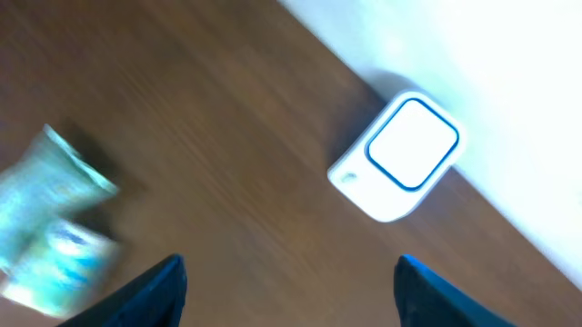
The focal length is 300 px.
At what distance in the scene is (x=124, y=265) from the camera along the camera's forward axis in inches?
12.03

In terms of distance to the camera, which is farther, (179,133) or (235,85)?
(235,85)

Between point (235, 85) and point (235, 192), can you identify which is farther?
point (235, 85)

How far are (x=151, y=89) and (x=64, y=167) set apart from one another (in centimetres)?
13.2

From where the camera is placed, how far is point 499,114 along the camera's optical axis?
31.2 cm

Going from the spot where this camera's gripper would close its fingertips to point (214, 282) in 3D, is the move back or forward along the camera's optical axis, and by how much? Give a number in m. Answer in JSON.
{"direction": "forward", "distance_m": 0.220}

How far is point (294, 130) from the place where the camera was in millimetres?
380

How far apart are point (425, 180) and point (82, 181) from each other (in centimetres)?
35.1

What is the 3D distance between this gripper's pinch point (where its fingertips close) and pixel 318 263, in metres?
0.258

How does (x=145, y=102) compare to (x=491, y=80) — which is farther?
(x=145, y=102)

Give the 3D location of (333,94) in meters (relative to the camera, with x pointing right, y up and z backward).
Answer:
(0.062, 0.094, -0.405)

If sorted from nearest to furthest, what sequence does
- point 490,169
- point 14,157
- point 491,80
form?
point 491,80 < point 14,157 < point 490,169

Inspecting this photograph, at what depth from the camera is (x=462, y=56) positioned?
0.979ft

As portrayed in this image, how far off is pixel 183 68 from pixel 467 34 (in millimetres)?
324

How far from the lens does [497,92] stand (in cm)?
29.7

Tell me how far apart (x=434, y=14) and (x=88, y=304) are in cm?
44.9

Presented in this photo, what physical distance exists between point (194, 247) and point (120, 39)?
0.926 ft

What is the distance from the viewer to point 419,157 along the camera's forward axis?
1.028 feet

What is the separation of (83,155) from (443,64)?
413mm

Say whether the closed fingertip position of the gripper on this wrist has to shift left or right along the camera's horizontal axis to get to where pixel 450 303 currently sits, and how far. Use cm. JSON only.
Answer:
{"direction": "right", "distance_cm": 3.5}

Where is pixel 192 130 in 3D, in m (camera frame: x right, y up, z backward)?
(-0.117, 0.039, -0.359)

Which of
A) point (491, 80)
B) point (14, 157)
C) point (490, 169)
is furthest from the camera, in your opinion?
point (490, 169)

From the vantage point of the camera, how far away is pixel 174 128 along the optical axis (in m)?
0.356

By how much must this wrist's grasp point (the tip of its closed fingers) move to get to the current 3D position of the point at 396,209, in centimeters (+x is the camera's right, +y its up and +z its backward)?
(11.8, -1.6, -22.4)

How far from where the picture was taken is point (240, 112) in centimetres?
37.6

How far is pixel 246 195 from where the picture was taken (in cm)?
34.7

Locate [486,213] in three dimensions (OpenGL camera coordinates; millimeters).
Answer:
(263, -69, -389)
